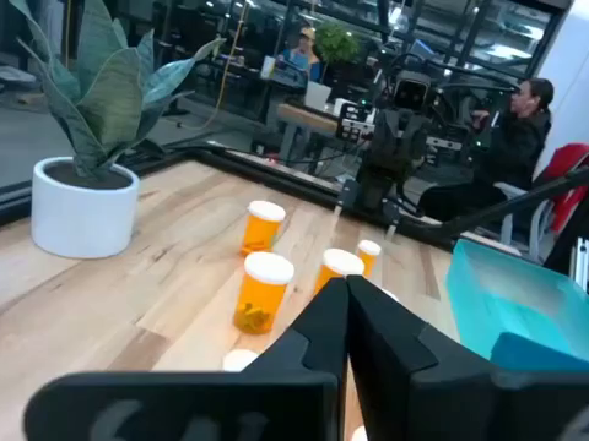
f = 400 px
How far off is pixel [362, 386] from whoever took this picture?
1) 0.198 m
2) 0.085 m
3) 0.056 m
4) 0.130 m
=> 2
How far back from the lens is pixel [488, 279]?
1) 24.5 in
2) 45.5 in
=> 1
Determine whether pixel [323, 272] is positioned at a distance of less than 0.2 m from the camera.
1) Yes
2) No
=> 2
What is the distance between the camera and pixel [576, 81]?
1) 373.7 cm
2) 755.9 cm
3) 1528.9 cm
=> 1
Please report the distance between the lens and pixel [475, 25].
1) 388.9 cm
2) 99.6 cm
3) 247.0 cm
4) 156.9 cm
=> 1
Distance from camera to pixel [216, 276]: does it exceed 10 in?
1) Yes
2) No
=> 1
